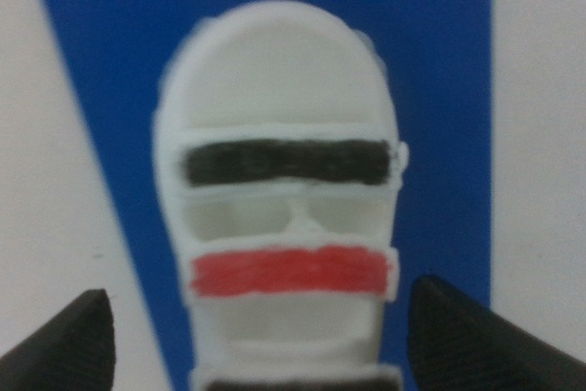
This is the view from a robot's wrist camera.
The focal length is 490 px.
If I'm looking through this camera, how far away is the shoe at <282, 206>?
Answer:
around 0.100 meters
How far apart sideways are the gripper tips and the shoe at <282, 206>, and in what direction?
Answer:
0.002 meters to the right
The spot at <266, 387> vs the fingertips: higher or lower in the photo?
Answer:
lower
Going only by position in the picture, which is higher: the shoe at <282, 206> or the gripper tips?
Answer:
the shoe at <282, 206>
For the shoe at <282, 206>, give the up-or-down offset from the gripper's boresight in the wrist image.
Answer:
0.032 meters up
